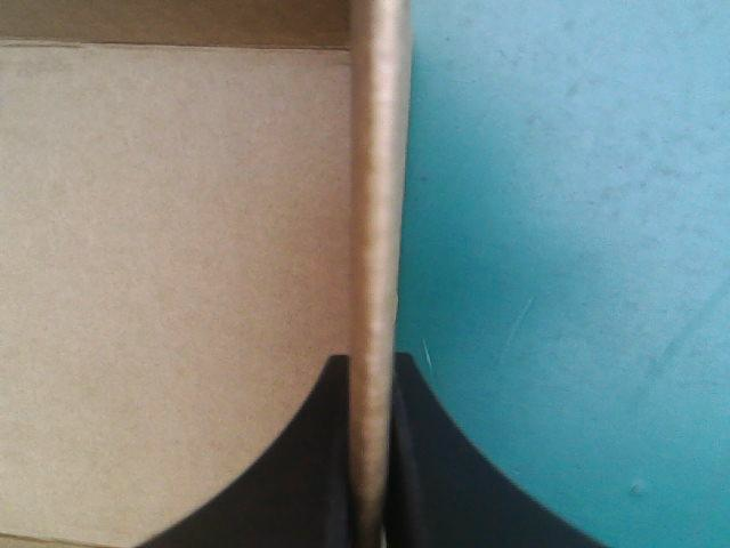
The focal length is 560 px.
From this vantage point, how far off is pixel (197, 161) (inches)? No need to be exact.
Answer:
7 in
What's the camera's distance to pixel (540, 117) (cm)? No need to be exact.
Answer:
16 cm
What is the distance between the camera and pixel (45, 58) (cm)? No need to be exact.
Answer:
17 cm
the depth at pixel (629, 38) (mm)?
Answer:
150 mm
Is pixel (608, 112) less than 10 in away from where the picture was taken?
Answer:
yep
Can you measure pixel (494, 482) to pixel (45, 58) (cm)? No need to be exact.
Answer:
17 cm
